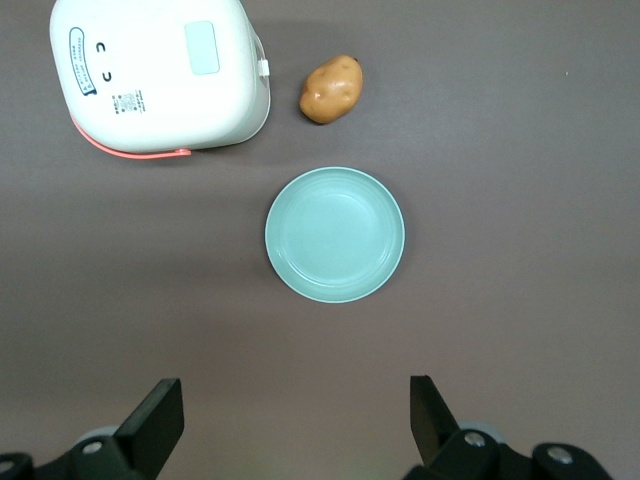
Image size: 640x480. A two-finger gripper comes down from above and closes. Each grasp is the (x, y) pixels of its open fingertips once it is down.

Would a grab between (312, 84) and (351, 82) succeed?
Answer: No

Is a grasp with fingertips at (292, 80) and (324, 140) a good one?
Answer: No

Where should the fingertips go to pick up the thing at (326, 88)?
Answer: [[314, 61], [347, 122]]

